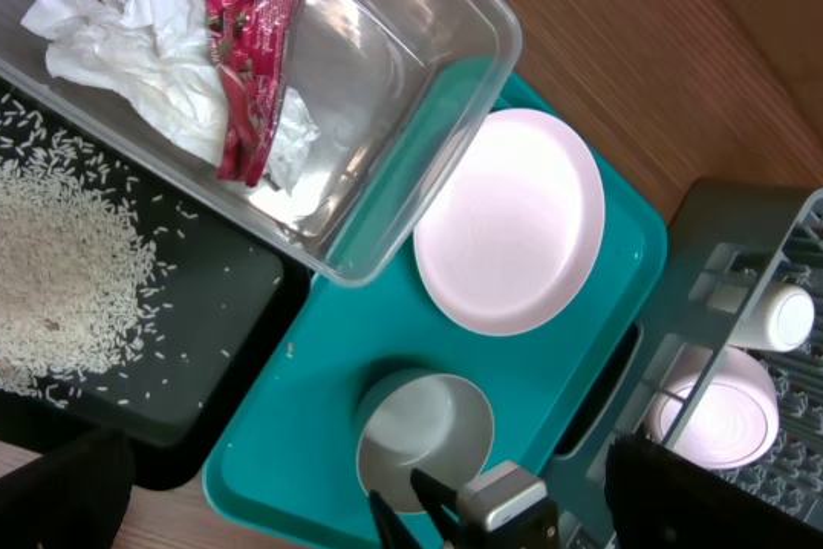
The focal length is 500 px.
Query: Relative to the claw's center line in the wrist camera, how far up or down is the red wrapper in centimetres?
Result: up by 7.8
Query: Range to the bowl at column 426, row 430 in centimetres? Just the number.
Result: 44.3
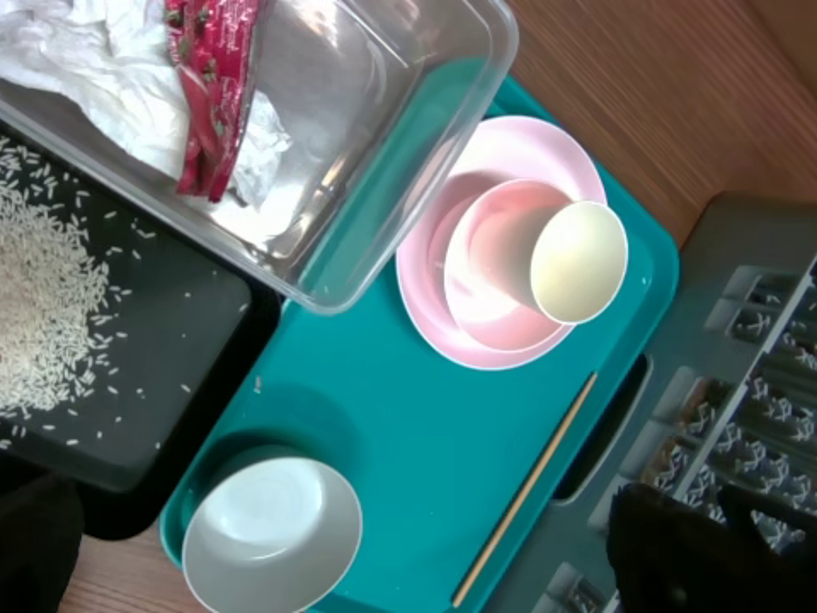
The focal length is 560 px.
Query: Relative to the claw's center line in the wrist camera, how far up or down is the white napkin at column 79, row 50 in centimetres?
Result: up by 6.7
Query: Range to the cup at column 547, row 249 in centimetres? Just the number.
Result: 33.4
